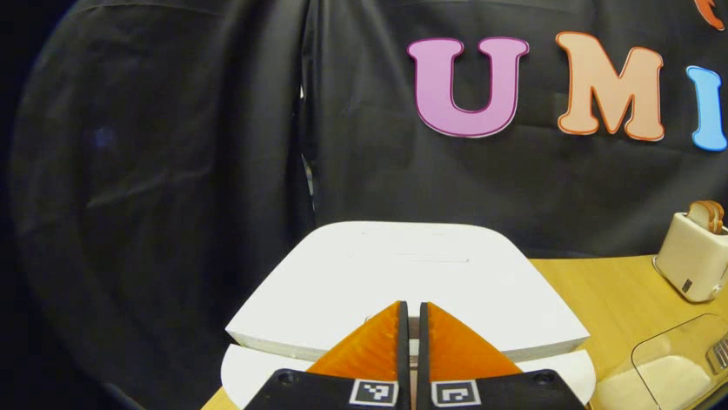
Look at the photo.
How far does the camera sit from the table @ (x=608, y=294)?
About 38.1 centimeters.
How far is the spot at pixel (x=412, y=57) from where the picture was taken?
About 65.1 centimeters.
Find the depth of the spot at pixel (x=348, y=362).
About 9.3 centimeters.
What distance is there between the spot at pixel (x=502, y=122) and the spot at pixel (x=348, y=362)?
About 69.4 centimeters.
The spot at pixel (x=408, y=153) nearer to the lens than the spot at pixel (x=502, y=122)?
No.
